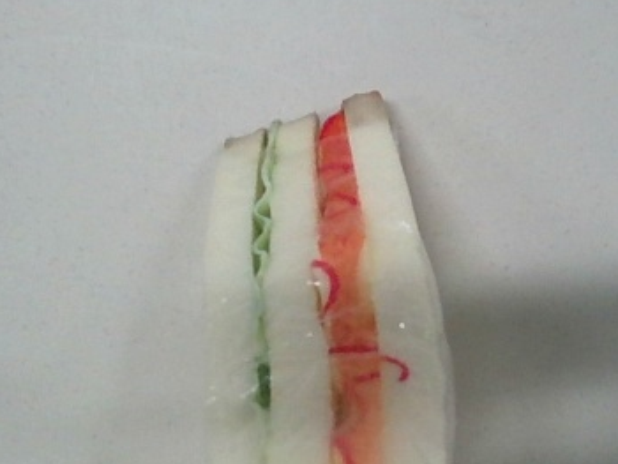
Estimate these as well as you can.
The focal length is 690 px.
Q1. How far from the camera would you say pixel (x=163, y=2) is?
A. 20.3 centimetres
B. 9.2 centimetres
A1. A.

Q2. Give the depth of the sandwich at (x=324, y=394) relative to the camera.
A. 5.1 centimetres
B. 12.9 centimetres
C. 8.1 centimetres
A2. B.

Q3. Is the distance from the camera to pixel (x=428, y=438) greater than the distance to pixel (x=41, y=297)?
A. No
B. Yes
A3. A.

Q4. Tell me the distance from the viewpoint to pixel (x=18, y=143).
A. 11.1 centimetres
B. 21.0 centimetres
A4. B.

